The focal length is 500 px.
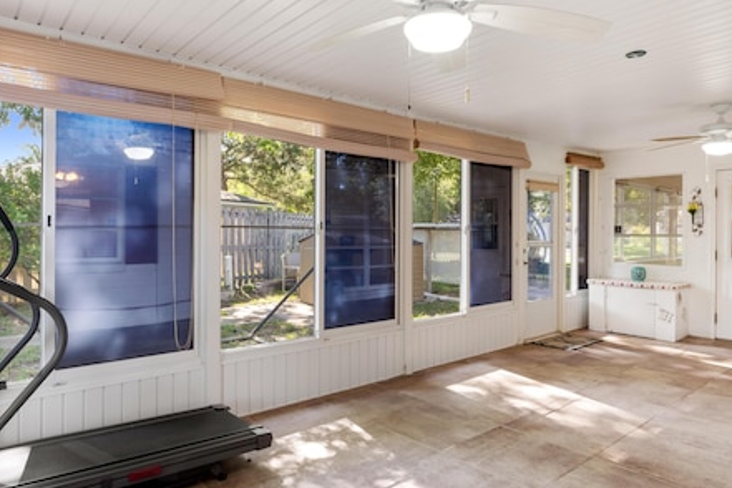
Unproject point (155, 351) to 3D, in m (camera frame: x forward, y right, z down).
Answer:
(3.22, -1.37, 0.69)

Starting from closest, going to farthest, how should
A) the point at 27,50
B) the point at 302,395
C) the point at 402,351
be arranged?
the point at 27,50, the point at 302,395, the point at 402,351

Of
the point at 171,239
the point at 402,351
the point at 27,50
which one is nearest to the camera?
the point at 27,50

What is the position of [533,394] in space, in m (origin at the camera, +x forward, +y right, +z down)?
(4.23, 1.37, 1.23)

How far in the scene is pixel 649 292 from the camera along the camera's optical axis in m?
6.38

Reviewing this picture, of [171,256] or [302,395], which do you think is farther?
[302,395]

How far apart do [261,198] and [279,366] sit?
6.23 ft

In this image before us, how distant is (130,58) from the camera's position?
2958 mm

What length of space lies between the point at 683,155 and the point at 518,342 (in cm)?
324

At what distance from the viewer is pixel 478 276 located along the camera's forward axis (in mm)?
5547

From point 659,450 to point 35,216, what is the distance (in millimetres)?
4000

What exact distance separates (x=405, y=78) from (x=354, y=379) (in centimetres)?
248

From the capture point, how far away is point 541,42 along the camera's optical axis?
3.00 m

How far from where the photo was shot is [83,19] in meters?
2.64

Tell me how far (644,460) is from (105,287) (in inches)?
133

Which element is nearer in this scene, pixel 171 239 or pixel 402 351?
pixel 171 239

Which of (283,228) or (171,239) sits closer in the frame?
(171,239)

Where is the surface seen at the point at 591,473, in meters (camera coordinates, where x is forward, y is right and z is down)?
(2.89, 1.25, 1.28)

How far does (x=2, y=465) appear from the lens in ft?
7.74

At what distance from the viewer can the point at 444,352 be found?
5.10 metres

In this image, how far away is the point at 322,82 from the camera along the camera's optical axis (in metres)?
3.77

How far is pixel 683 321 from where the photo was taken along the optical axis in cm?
641

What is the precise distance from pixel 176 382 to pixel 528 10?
2922mm
